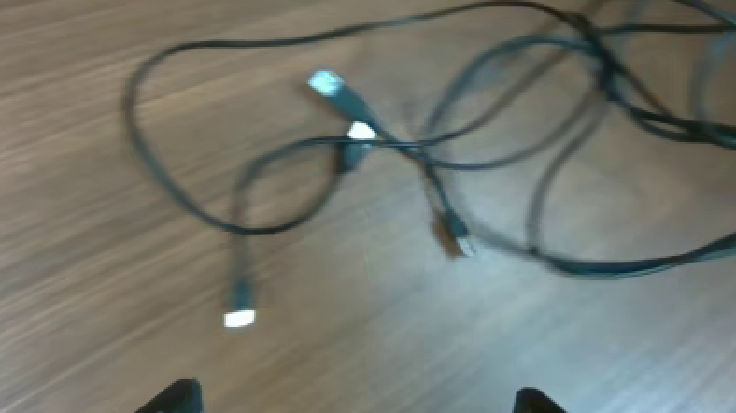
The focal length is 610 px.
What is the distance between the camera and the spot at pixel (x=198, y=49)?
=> 0.351 metres.
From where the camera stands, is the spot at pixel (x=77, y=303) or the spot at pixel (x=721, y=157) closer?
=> The spot at pixel (x=77, y=303).
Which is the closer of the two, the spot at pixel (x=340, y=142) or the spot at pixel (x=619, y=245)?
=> The spot at pixel (x=340, y=142).
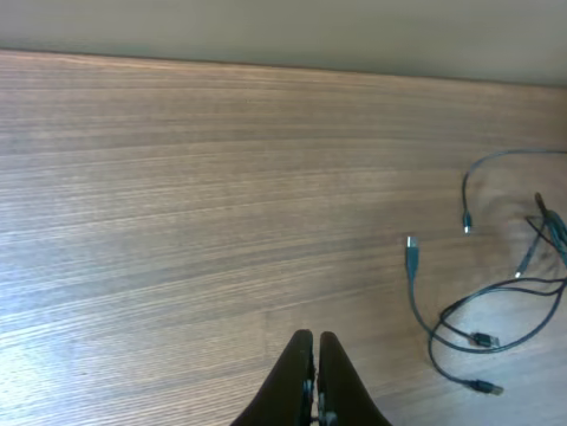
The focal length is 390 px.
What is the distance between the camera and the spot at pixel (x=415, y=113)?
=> 0.500 metres.
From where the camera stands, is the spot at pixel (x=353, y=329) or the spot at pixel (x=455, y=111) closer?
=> The spot at pixel (x=353, y=329).
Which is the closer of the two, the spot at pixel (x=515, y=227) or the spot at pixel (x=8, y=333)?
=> The spot at pixel (x=8, y=333).
